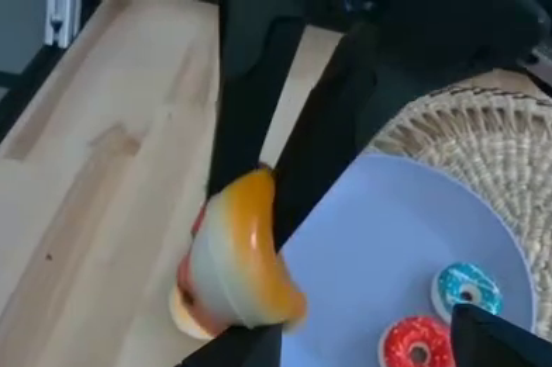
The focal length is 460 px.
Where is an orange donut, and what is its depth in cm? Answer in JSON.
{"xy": [237, 253], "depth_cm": 8.7}
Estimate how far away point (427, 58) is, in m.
0.094
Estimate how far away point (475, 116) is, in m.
0.435
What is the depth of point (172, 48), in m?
0.422
